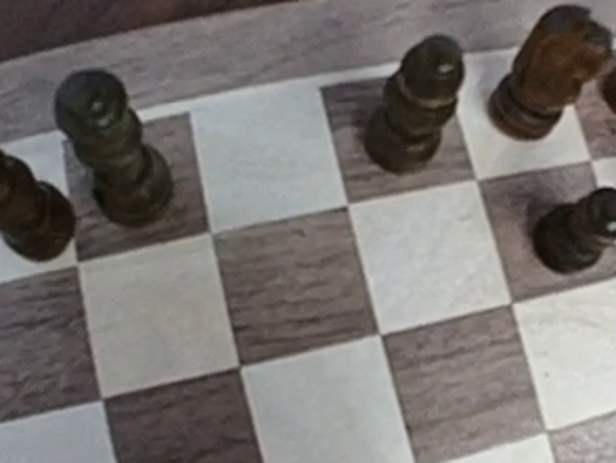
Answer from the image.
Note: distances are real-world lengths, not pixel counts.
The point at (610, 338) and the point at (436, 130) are 6.2 cm apart.
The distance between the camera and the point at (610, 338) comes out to 15.0 cm.
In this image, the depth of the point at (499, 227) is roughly 15.7 cm.
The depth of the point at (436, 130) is 14.9 cm.
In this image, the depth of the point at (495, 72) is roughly 16.7 cm.
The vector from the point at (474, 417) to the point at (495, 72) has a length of 8.4 cm.
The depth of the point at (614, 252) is 15.6 cm.
